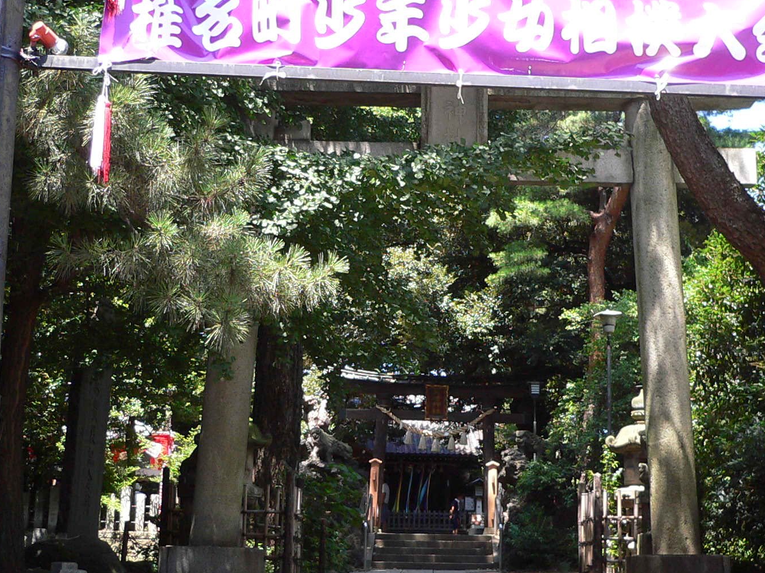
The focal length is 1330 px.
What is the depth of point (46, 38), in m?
6.005
